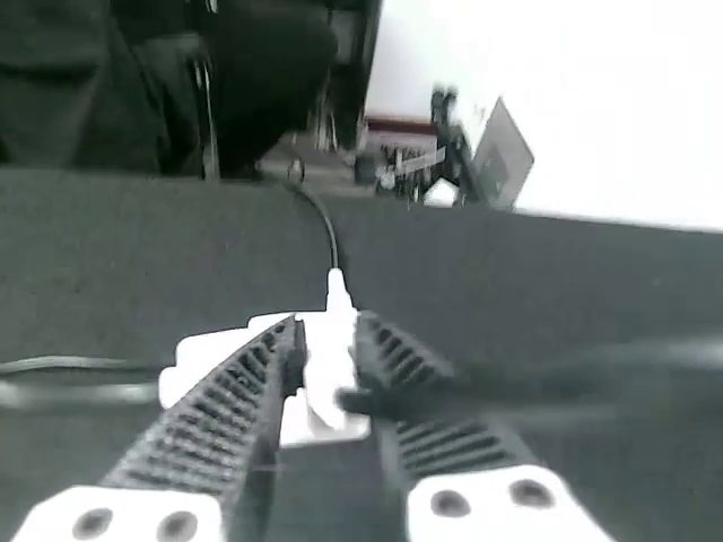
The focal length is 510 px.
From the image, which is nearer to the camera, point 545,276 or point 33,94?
point 545,276

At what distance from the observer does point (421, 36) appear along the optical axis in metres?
1.272

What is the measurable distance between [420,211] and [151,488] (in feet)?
0.817

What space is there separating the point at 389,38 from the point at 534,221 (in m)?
1.121

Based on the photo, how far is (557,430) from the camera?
0.218 metres

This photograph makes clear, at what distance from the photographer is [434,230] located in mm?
295

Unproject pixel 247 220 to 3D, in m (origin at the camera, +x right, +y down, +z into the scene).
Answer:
(-0.060, -0.024, 0.288)

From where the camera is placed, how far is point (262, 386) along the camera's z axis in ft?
0.325

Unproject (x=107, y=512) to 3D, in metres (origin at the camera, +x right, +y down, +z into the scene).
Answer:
(-0.034, 0.034, 0.070)

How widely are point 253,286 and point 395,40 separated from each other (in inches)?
46.97

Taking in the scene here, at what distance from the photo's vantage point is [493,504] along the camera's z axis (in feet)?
0.237

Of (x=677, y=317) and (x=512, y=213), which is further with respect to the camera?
(x=512, y=213)

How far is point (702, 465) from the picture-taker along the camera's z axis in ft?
0.700

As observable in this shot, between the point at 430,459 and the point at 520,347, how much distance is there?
6.92 inches

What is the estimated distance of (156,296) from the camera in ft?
0.812

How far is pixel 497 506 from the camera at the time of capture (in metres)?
0.072

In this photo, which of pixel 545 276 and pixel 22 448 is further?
pixel 545 276

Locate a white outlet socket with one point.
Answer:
(209, 357)
